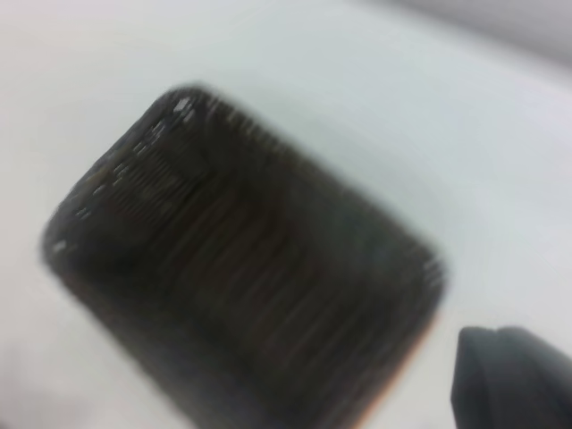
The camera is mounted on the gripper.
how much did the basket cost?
Can't tell the price from a photo.
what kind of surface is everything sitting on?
It's a plain white surface, probably a tabletop.
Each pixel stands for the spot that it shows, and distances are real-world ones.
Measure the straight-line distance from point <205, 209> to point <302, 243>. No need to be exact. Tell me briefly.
Somewhere around 0.11 metres.
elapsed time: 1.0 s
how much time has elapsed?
1.0 s has elapsed.
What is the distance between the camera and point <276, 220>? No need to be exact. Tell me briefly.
Somewhere near 0.55 metres.
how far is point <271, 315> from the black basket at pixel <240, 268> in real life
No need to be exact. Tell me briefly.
Around 0.06 metres.
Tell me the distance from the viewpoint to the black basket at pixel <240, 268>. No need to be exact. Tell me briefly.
Looks like 0.55 metres.
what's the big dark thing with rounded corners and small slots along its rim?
a basket
